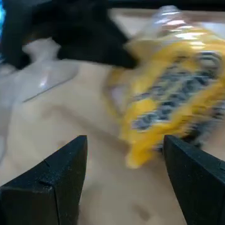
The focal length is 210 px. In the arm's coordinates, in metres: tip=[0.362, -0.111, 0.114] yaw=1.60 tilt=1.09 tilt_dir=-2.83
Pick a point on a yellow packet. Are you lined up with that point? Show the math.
Yellow packet: pixel (180, 106)
Spot straight below the gripper: (181, 199)
Gap right in the image ~ 0.027 m
Gap up in the image ~ 0.054 m
Image right, in the arm's axes = (cos(yaw), sin(yaw)) = (cos(1.60), sin(1.60)) = (-0.029, 1.000)
Image up, in the arm's axes = (-sin(yaw), cos(yaw)) = (-1.000, -0.029)
Move = gap right * image right + gap up * image up = 0.027 * (-0.029, 1.000) + 0.054 * (-1.000, -0.029) = (-0.055, 0.025) m
New position = tip + move = (0.362, -0.111) + (-0.055, 0.025) = (0.307, -0.086) m
Length of the move = sqrt((-0.055)**2 + 0.025**2) = 0.060 m
Lined up (within 0.02 m)? 0.060 >= 0.02, so no
